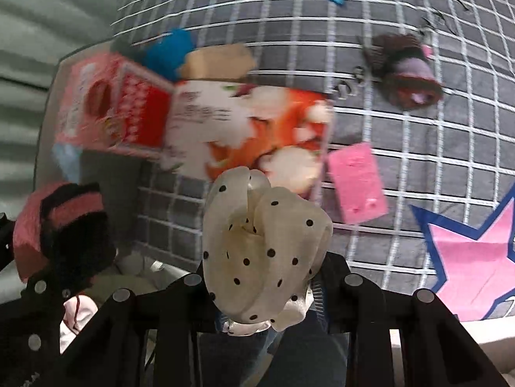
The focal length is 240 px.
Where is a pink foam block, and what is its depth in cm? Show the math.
Position in the image: (354, 172)
Opposite edges: (346, 146), (368, 219)
Size in the image = sqrt((368 - 346)^2 + (219 - 146)^2) = 76 px
Physical size ≈ 7.0 cm
Distance from the camera = focal length * physical size / size in the image = 240 * 7.0 / 76 = 22.1 cm
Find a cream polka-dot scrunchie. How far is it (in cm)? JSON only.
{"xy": [266, 239], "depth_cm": 7.6}
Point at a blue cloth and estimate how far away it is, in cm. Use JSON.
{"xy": [166, 54], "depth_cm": 23.2}
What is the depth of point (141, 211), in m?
0.286
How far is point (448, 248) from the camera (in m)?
0.192
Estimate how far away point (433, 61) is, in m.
0.204
